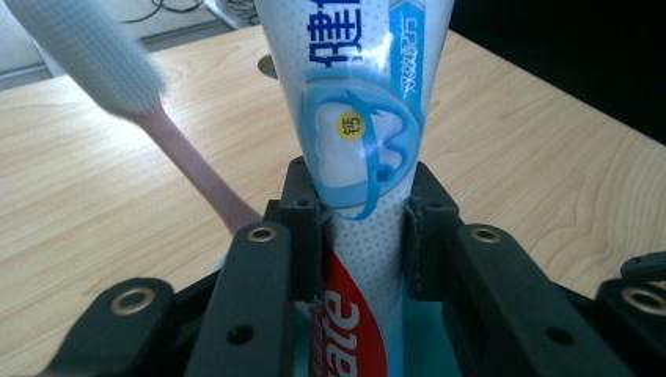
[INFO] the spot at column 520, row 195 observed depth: 0.277 metres
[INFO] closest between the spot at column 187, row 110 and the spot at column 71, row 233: the spot at column 71, row 233
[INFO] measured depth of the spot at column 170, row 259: 0.203 metres
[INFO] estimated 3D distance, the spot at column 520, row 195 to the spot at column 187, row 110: 0.285 metres
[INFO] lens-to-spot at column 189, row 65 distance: 0.328 metres
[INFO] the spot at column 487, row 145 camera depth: 0.312 metres
